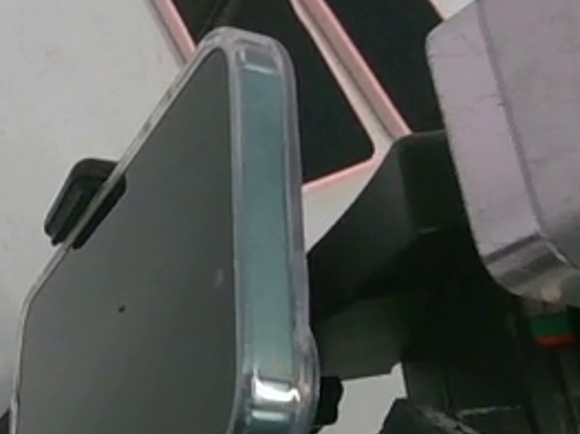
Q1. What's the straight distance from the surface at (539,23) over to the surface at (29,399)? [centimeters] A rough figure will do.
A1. About 16 cm, straight-line.

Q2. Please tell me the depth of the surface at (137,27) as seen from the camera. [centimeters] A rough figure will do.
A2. It's about 46 cm away.

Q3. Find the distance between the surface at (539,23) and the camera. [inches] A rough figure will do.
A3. The surface at (539,23) sits about 4 in away.

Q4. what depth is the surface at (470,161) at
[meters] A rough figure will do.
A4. Depth: 0.12 m.

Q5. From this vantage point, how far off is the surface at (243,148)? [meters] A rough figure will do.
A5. That's 0.13 m.

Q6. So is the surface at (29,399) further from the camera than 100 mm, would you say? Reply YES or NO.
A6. YES

